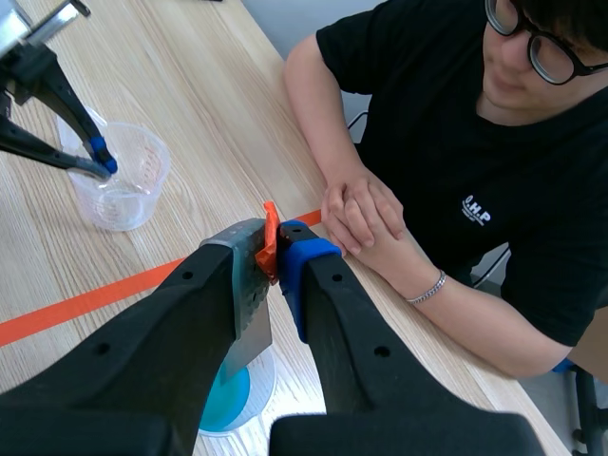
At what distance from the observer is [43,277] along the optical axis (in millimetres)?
353

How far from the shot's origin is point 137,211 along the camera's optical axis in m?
0.372

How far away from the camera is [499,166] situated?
530mm

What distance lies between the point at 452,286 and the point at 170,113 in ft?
1.505

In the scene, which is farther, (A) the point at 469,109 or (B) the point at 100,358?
(A) the point at 469,109

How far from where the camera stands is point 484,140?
20.80 inches

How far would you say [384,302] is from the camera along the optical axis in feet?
1.688

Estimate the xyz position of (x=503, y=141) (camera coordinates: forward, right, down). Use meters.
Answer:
(0.515, 0.270, -0.119)

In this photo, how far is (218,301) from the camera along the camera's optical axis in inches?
3.78

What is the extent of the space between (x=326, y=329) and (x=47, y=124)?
19.31 inches

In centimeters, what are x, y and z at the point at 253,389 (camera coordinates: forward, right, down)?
(34.7, -5.3, 15.3)

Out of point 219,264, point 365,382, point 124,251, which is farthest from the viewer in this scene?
point 124,251

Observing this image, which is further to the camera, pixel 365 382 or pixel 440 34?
pixel 440 34

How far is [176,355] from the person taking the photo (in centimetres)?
7.7

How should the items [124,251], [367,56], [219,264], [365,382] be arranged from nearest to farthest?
[365,382] < [219,264] < [124,251] < [367,56]

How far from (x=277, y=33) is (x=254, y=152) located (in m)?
0.467

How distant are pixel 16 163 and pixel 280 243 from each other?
41.8 cm

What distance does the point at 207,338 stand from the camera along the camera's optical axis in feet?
0.301

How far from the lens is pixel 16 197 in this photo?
0.379 meters

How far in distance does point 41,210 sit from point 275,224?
1.212 feet

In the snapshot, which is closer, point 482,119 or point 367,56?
point 482,119

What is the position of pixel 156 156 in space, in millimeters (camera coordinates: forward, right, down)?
(393, -163, -74)

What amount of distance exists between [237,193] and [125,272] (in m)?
0.177
